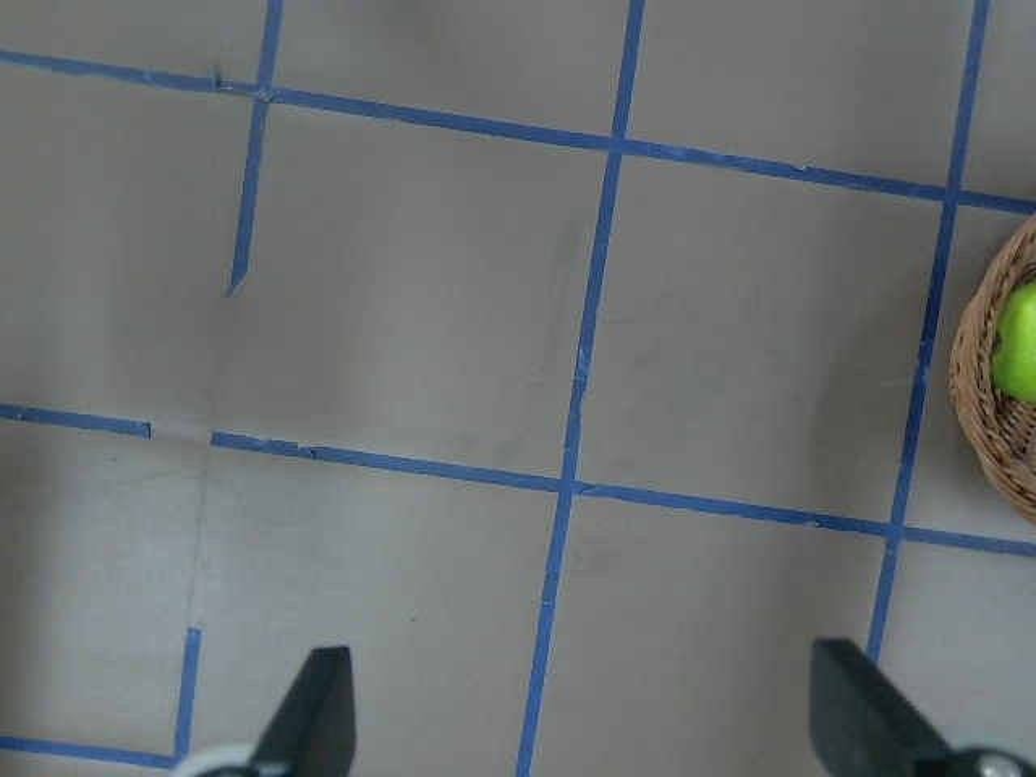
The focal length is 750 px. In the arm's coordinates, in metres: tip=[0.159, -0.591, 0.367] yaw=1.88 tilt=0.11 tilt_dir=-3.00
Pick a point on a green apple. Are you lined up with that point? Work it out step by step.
Green apple: pixel (1006, 356)
Going straight down, the gripper lands at: (531, 470)
Gap right in the picture: about 0.293 m
Gap up in the picture: about 0.071 m
Picture right, in the arm's axes = (cos(yaw), sin(yaw)) = (cos(1.88), sin(1.88)) = (-0.304, 0.953)
Picture up, in the arm's axes = (-sin(yaw), cos(yaw)) = (-0.953, -0.304)
Move = gap right * picture right + gap up * picture up = 0.293 * (-0.304, 0.953) + 0.071 * (-0.953, -0.304) = (-0.157, 0.258) m
New position = tip + move = (0.159, -0.591) + (-0.157, 0.258) = (0.002, -0.333) m
Length of the move = sqrt((-0.157)^2 + 0.258^2) = 0.302 m
Lined up (within 0.02 m)? 0.302 >= 0.02, so no
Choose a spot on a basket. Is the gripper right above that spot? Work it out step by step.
Basket: pixel (980, 408)
Going straight down, the gripper lands at: (531, 470)
Gap right in the picture: about 0.272 m
Gap up in the picture: about 0.040 m
Picture right, in the arm's axes = (cos(yaw), sin(yaw)) = (cos(1.88), sin(1.88)) = (-0.304, 0.953)
Picture up, in the arm's axes = (-sin(yaw), cos(yaw)) = (-0.953, -0.304)
Move = gap right * picture right + gap up * picture up = 0.272 * (-0.304, 0.953) + 0.040 * (-0.953, -0.304) = (-0.121, 0.247) m
New position = tip + move = (0.159, -0.591) + (-0.121, 0.247) = (0.038, -0.344) m
Length of the move = sqrt((-0.121)^2 + 0.247^2) = 0.275 m
Lined up (within 0.02 m)? 0.275 >= 0.02, so no
